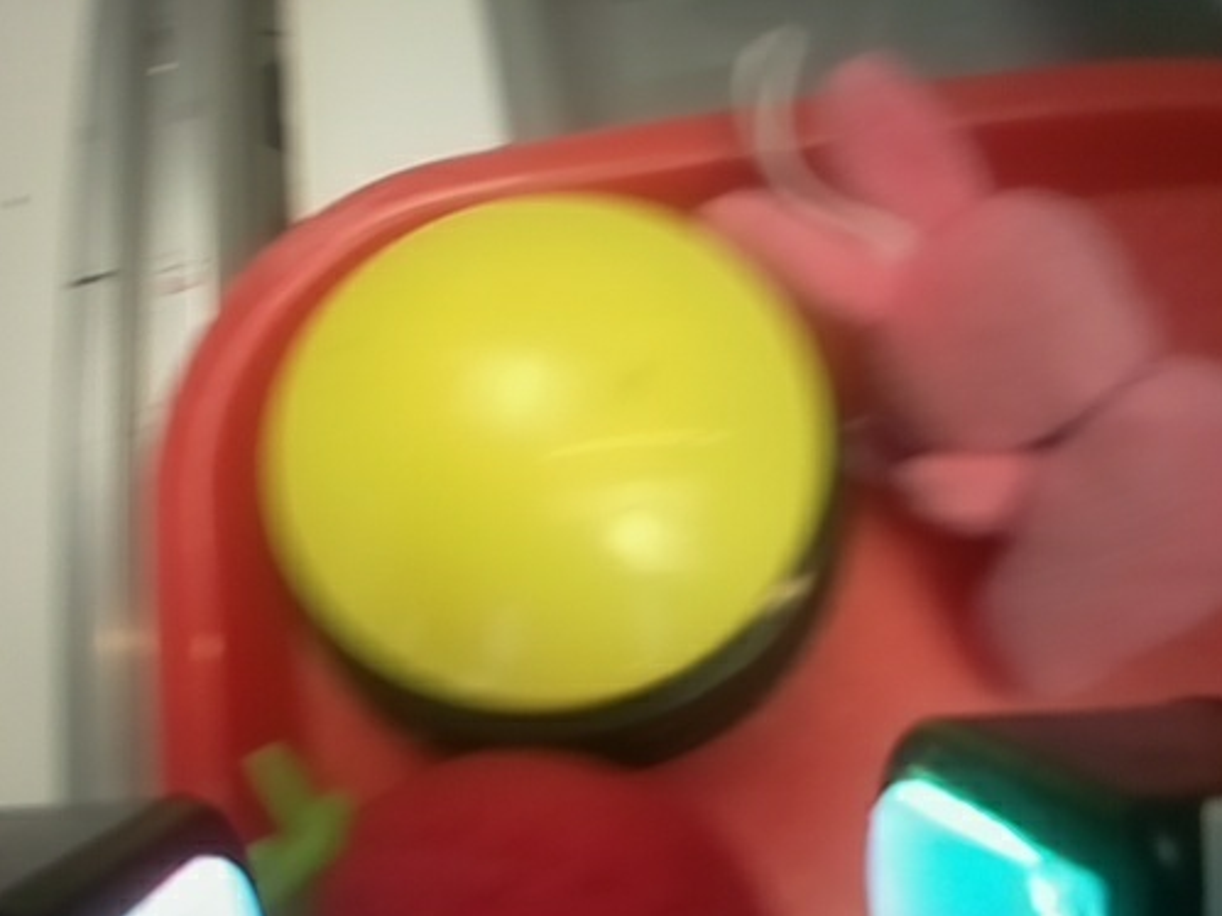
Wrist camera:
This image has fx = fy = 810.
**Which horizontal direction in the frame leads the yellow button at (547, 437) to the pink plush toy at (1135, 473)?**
right

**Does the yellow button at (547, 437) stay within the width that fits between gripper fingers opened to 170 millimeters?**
yep

